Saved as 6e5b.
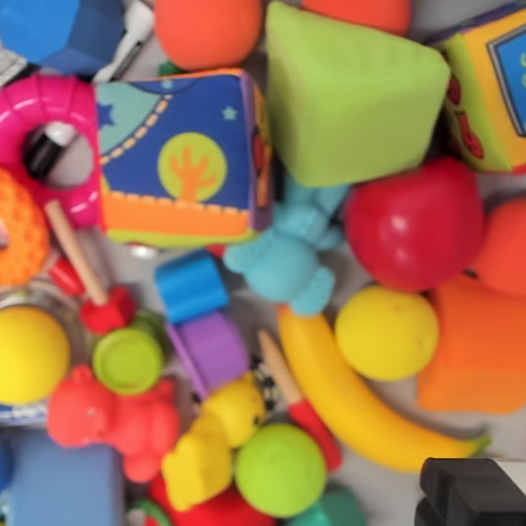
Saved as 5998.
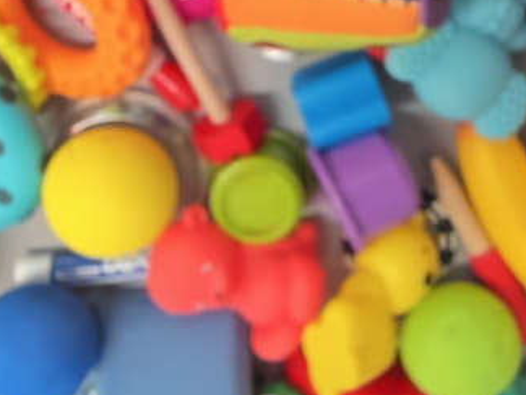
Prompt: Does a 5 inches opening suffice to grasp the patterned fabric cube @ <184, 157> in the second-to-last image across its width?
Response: yes

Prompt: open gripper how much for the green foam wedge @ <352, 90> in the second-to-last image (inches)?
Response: roughly 4 inches

